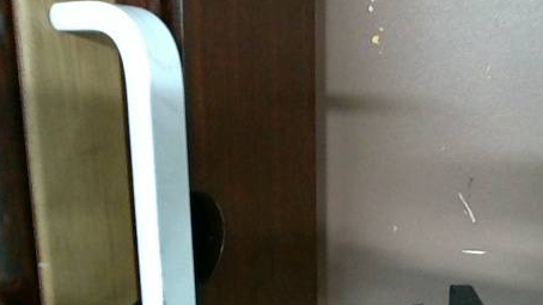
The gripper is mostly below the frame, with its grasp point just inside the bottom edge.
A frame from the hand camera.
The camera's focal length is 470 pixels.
Is my hand nearer to the brass-coloured plate at (69, 140) or to the white bar at (160, 224)?
the white bar
